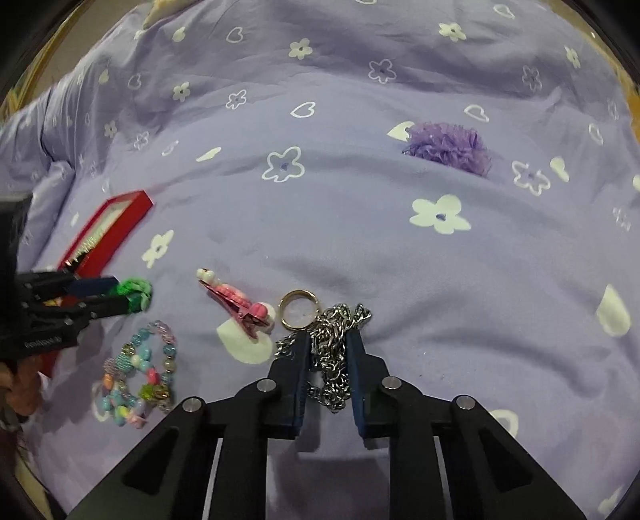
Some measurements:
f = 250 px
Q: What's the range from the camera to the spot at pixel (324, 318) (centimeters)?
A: roughly 12.5 cm
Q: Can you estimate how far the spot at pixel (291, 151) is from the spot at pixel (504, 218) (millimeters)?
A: roughly 188 mm
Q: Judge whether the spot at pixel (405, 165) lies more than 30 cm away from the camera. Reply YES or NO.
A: NO
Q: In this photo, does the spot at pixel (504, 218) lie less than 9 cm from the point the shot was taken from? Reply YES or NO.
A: NO
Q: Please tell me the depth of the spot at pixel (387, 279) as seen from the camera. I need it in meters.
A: roughly 0.131 m
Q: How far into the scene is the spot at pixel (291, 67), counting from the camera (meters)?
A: roughly 0.293 m
